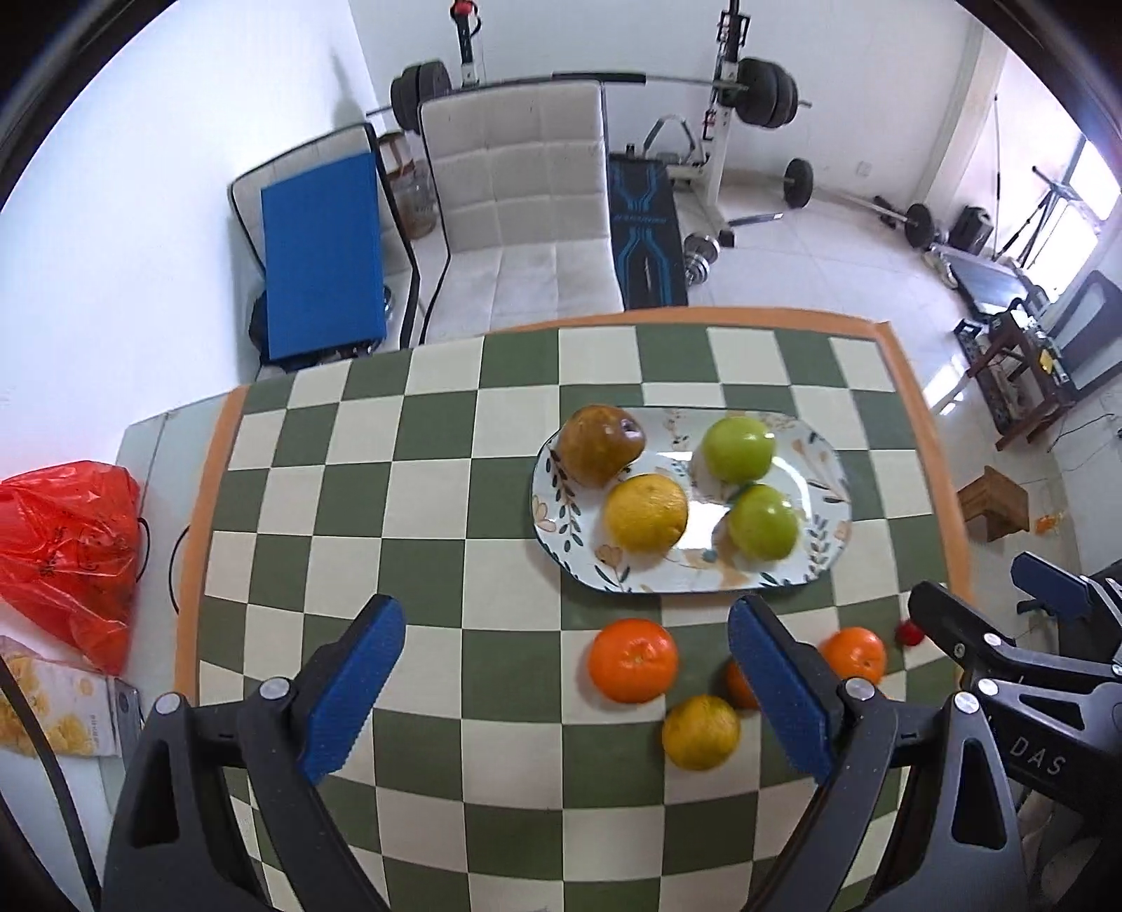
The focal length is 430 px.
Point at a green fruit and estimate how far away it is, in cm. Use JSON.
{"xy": [738, 447], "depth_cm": 32.0}
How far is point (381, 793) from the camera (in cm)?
27.3
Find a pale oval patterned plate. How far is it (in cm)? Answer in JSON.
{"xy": [703, 562], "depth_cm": 33.2}
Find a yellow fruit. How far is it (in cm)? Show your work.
Position in the image: (644, 508)
Endpoints: (603, 511), (687, 514)
Apparent size = sqrt((687 - 603)**2 + (514 - 511)**2) = 84 px
Real size ~ 6.0 cm
Distance from the camera = focal length * real size / apparent size = 430 * 6.0 / 84 = 30.7 cm
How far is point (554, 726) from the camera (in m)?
0.297
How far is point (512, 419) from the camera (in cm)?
40.6
